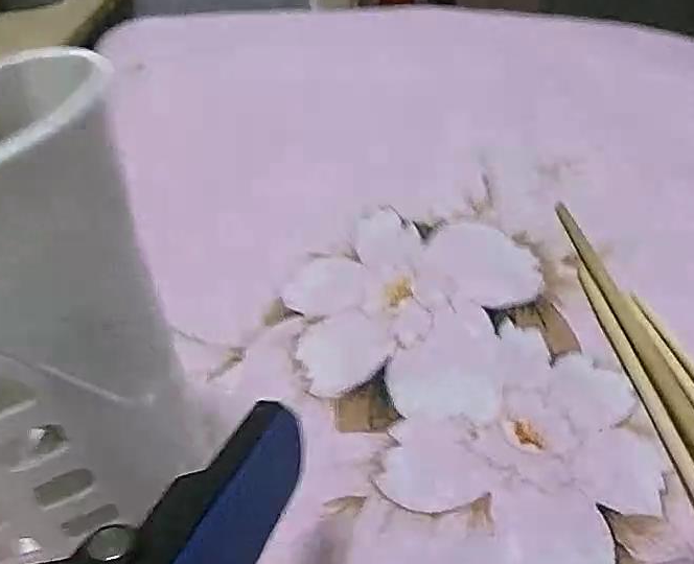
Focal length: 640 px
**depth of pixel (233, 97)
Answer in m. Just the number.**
0.359

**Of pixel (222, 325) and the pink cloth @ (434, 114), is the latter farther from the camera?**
yes

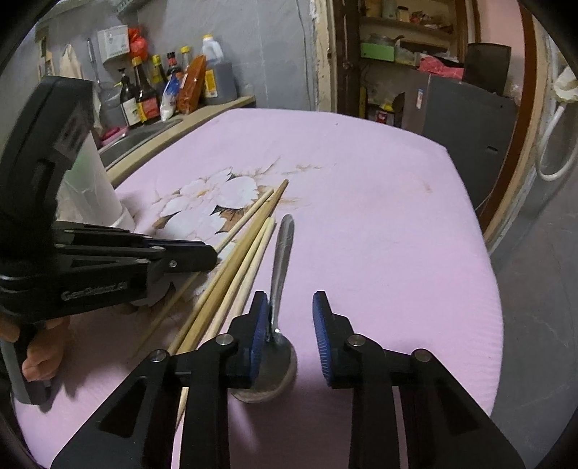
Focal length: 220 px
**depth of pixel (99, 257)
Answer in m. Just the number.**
0.078

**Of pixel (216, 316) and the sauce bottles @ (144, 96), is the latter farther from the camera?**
yes

